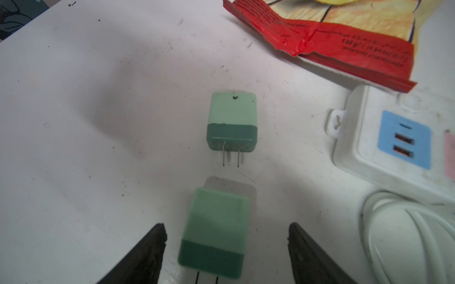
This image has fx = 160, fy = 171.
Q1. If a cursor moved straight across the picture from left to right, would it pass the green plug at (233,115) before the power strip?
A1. yes

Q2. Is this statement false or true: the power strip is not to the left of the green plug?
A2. true

